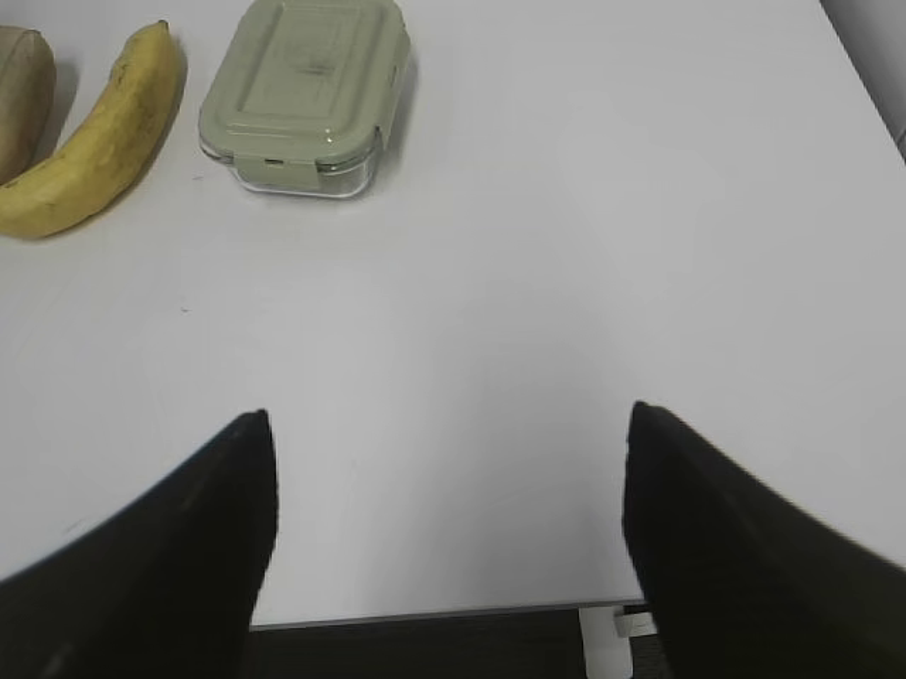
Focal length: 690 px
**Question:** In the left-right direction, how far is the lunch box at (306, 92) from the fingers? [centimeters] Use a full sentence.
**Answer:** The lateral shift required before the jaws line up with the lunch box at (306, 92) is 7.4 centimeters to the left.

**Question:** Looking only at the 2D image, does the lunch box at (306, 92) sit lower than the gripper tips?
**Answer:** No.

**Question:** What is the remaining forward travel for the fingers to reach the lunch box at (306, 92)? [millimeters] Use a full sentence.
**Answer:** Counting only the direction the gripper points, the lunch box at (306, 92) is ahead of the jaw tips by 309 millimeters.

